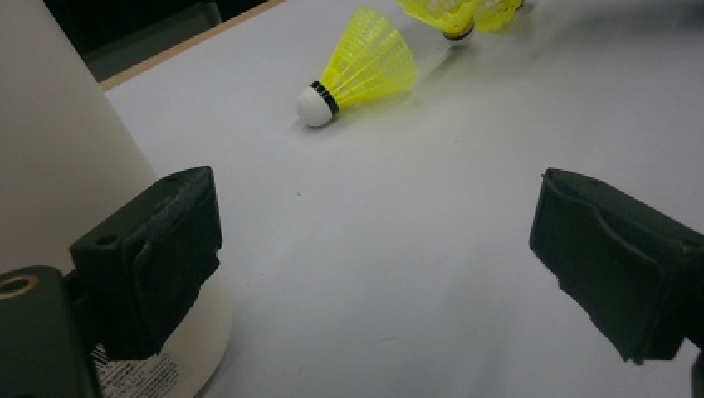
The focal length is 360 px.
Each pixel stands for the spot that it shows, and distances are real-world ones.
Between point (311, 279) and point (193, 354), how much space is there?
61mm

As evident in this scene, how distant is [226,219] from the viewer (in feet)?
0.662

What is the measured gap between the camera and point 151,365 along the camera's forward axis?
0.097m

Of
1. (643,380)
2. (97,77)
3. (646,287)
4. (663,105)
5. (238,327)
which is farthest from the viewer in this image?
(97,77)

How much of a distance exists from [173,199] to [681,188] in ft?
0.710

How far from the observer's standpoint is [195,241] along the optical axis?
8.0 centimetres

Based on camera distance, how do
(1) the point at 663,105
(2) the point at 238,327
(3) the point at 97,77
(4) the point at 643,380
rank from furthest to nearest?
(3) the point at 97,77, (1) the point at 663,105, (2) the point at 238,327, (4) the point at 643,380

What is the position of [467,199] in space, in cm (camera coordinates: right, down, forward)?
(5.9, 0.0, 18.5)

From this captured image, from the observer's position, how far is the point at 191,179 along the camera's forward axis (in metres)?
0.084

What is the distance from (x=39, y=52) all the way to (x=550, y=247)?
0.123 m

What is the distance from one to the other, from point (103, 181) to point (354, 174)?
13.8 centimetres

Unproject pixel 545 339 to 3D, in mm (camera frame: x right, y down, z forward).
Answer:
(71, 51, 131)

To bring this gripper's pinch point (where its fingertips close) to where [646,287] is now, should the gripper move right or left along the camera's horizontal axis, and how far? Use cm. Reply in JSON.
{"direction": "right", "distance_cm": 4.6}

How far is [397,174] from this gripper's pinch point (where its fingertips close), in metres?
0.102

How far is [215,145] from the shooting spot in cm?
26.0

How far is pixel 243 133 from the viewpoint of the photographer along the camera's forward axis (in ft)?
0.872

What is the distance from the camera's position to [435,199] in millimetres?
189

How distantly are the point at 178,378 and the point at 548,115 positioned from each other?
23.9 cm

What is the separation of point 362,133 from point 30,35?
18.3cm

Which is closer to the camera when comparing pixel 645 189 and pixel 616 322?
pixel 616 322

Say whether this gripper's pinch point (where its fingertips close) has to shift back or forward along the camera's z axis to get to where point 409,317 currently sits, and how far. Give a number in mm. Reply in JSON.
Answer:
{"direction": "forward", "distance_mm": 37}

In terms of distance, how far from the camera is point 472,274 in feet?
0.507

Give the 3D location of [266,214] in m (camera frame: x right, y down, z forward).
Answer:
(-0.047, 0.009, 0.200)

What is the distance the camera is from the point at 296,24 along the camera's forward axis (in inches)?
16.67

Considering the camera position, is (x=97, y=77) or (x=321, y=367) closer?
(x=321, y=367)

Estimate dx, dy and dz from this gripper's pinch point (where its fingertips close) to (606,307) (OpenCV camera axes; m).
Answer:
(0.046, 0.026, -0.036)

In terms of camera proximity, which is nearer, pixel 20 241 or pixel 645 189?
pixel 20 241
